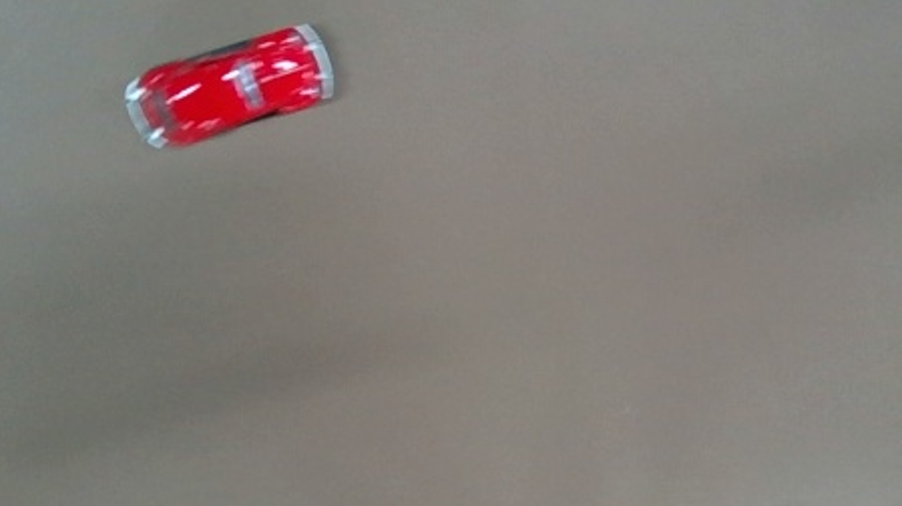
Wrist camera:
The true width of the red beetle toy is 1.7 in.
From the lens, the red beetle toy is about 17.7 in away.
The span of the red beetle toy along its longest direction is 5.0 in.
